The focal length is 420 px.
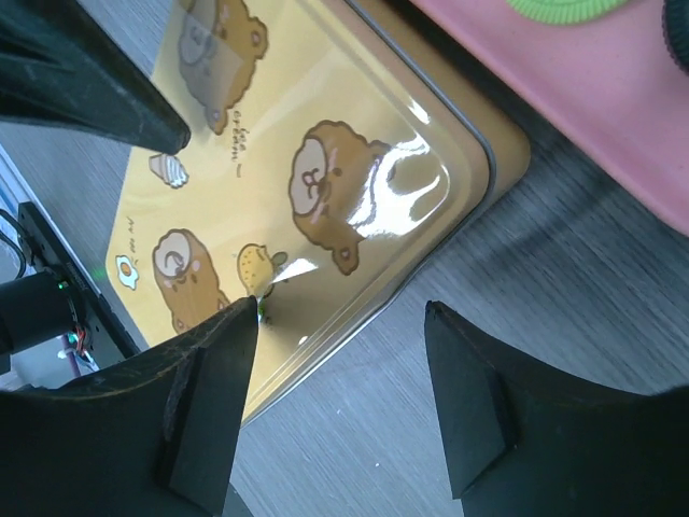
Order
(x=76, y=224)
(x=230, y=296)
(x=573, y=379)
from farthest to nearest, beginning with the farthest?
(x=76, y=224)
(x=230, y=296)
(x=573, y=379)

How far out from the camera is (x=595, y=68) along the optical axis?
0.379ft

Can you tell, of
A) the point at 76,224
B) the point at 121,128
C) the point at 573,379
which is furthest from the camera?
the point at 76,224

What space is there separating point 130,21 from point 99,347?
29.7cm

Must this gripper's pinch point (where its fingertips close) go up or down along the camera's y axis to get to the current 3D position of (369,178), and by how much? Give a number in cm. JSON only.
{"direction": "up", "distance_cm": 3.9}

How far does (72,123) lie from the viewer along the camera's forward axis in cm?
12.4

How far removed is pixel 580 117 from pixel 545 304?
0.206 feet

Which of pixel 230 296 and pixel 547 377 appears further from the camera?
pixel 230 296

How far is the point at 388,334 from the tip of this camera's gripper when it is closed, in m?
0.053

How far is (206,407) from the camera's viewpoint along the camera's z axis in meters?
0.097

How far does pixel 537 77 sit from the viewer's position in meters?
0.122

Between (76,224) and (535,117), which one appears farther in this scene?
(76,224)

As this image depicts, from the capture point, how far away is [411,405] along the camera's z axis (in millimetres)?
199

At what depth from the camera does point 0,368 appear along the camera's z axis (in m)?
0.346

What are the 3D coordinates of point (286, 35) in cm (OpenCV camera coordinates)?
(-1.6, -6.0, 11.2)

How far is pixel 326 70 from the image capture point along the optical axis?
0.355 feet

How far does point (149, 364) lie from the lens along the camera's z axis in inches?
3.38

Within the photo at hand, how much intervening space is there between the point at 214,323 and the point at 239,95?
6.9 cm

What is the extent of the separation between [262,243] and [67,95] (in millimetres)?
69

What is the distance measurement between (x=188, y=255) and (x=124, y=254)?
0.185 feet

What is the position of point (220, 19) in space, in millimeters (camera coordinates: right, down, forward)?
(-37, -71, 124)

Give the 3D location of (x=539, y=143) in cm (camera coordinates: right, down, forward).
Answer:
(6.1, -3.6, 13.2)

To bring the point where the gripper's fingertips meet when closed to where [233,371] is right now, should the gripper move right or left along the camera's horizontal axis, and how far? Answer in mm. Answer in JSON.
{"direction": "left", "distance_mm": 29}

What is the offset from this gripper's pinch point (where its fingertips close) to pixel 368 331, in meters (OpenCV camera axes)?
(0.014, 0.017, 0.051)

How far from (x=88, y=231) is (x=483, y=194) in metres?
0.355

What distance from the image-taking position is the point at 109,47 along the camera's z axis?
10.7cm

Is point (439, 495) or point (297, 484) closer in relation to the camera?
point (439, 495)
